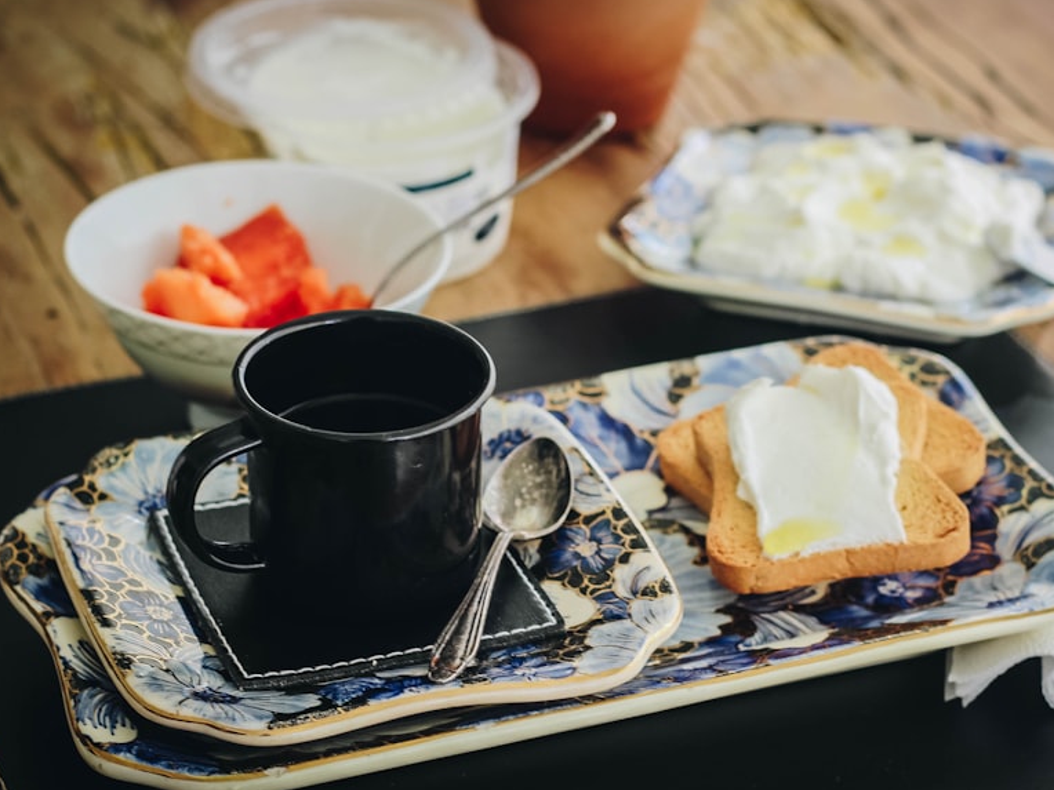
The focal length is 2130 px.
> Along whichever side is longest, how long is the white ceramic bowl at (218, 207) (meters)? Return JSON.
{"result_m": 0.137}
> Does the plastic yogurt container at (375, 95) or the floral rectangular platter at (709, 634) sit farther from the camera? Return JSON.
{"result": "plastic yogurt container"}
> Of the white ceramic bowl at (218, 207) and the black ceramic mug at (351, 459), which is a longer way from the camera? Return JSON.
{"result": "white ceramic bowl"}
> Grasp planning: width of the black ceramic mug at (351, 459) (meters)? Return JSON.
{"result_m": 0.087}
